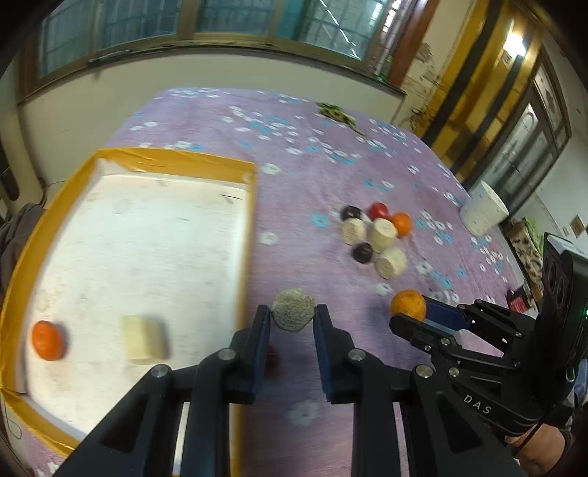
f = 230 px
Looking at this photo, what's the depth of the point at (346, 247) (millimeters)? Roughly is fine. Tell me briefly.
Looks like 259 millimeters.
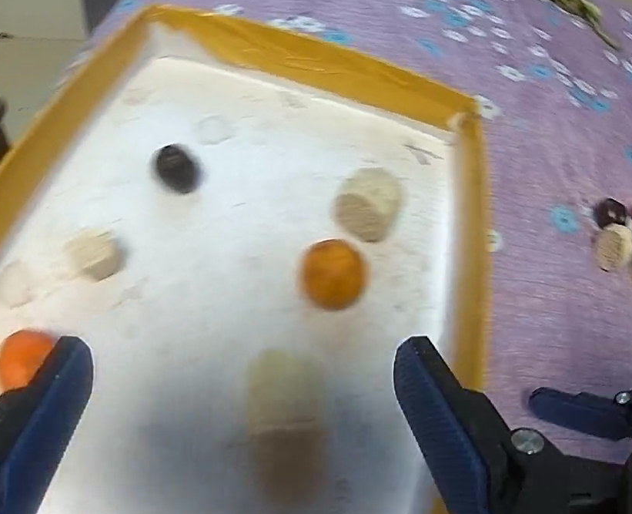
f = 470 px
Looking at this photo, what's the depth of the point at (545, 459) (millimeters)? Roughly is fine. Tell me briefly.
Looks like 77 millimeters.
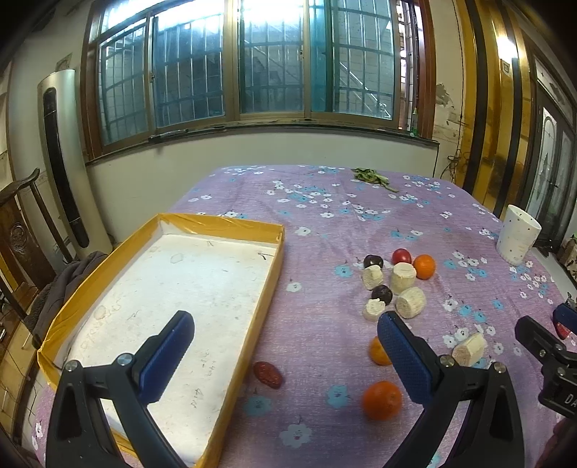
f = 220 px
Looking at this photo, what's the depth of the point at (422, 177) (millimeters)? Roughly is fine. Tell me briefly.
Looks like 661 millimeters.
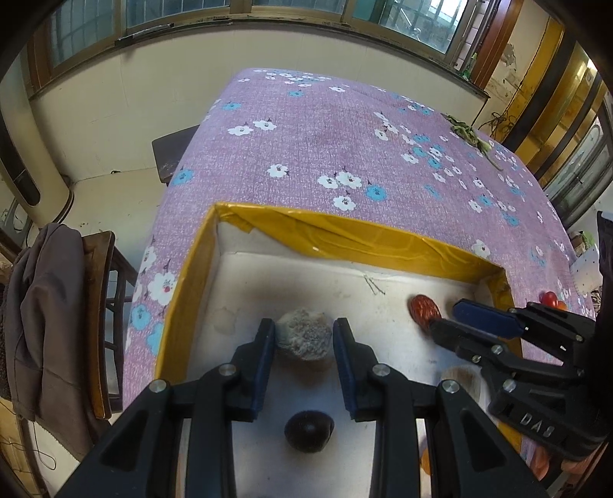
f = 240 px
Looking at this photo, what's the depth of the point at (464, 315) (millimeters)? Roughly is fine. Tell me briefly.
Looks like 141 millimeters.
